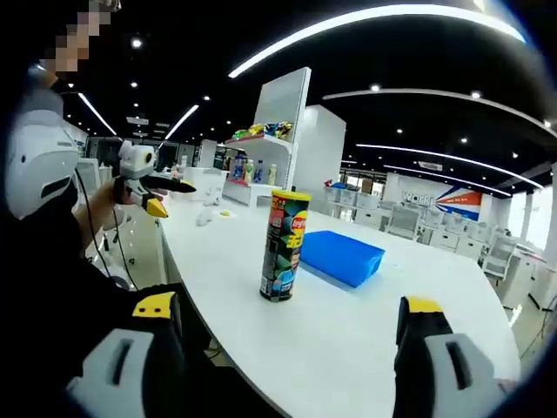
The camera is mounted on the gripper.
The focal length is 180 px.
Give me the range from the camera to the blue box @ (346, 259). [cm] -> Roughly 42.4 cm.
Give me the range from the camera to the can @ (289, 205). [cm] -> Roughly 28.5 cm.
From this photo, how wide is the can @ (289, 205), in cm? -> The can @ (289, 205): about 6.1 cm.
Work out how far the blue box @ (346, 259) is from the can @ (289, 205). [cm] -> I'd say 23.6 cm.
